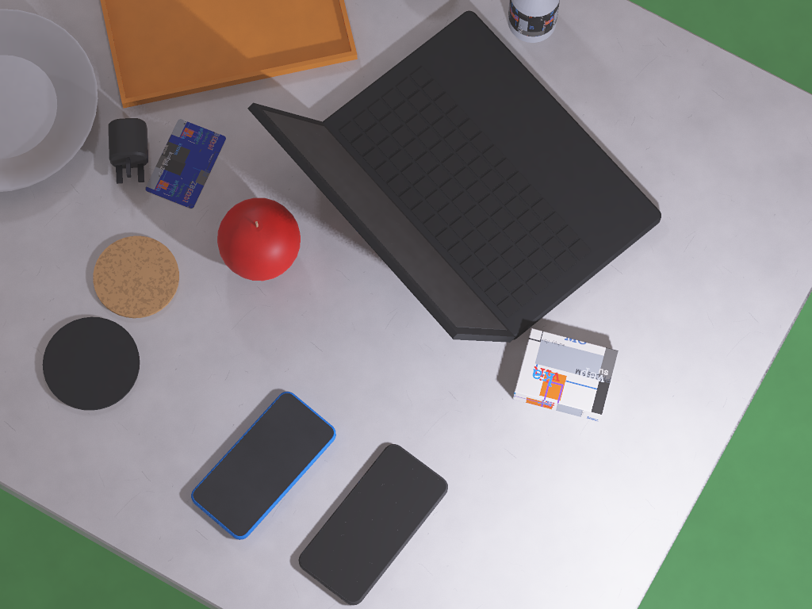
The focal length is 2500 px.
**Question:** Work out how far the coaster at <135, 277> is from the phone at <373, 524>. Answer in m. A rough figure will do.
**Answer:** I'd say 0.4 metres.

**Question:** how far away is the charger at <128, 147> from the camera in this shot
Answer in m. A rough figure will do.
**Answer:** It's roughly 2.5 metres from the lens.

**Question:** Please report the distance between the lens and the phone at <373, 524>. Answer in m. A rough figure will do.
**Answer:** Looks like 2.4 metres.

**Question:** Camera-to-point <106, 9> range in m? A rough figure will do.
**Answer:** Close to 2.6 metres.

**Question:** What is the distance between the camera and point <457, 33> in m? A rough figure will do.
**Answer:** It's 2.6 metres away.

